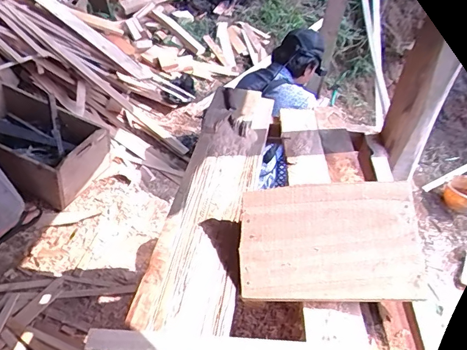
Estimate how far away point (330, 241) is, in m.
0.69
